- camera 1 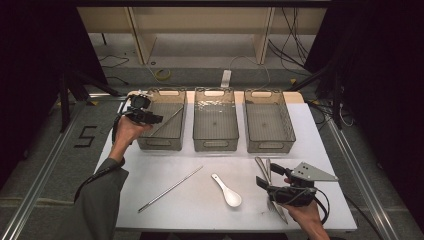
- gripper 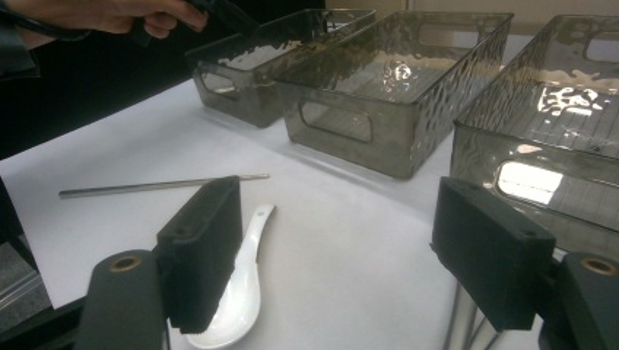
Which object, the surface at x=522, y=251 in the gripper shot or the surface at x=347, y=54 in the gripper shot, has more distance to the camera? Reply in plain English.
The surface at x=347, y=54 in the gripper shot, by depth.
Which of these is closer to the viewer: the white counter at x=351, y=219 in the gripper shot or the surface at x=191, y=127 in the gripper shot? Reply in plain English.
the white counter at x=351, y=219 in the gripper shot
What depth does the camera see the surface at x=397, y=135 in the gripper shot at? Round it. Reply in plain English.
It's roughly 0.26 metres from the lens.
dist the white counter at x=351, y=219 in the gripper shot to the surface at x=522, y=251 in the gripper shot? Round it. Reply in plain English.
About 0.20 metres apart.
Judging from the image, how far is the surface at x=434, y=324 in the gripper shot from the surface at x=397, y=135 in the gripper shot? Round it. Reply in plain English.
Around 0.14 metres.
